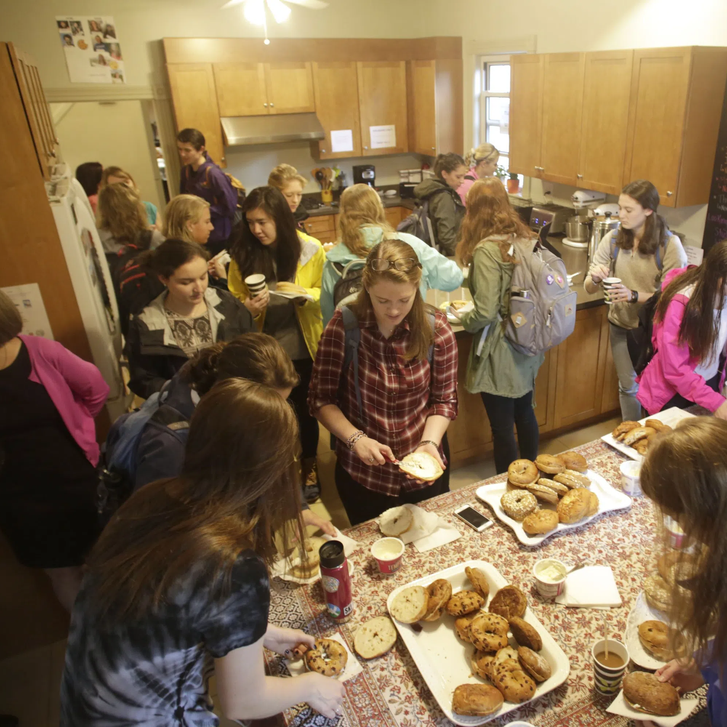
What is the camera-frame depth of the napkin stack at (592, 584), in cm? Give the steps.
Opposite edges: (555, 600), (622, 600)
Real size across the view ≈ 17.3 cm
Size in pixels = 622 − 555 = 67 px
Focal length ≈ 600 px
Depth = focal length × real size / size in pixels = 600 × 17.3 / 67 = 154.9 cm
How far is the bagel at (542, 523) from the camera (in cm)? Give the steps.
Opposite edges: (522, 522), (558, 522)
Real size across the view ≈ 10.5 cm
Size in pixels = 558 − 522 = 36 px
Depth = focal length × real size / size in pixels = 600 × 10.5 / 36 = 175.0 cm
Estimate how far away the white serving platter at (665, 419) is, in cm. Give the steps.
Opposite edges: (616, 449), (696, 416)
Real size across the view ≈ 33.4 cm
Size in pixels = √((696 − 616)² + (449 − 416)²) = 87 px
Depth = focal length × real size / size in pixels = 600 × 33.4 / 87 = 230.3 cm
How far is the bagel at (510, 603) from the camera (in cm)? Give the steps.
Opposite edges: (489, 603), (527, 603)
Real size across the view ≈ 9.3 cm
Size in pixels = 527 − 489 = 38 px
Depth = focal length × real size / size in pixels = 600 × 9.3 / 38 = 146.8 cm
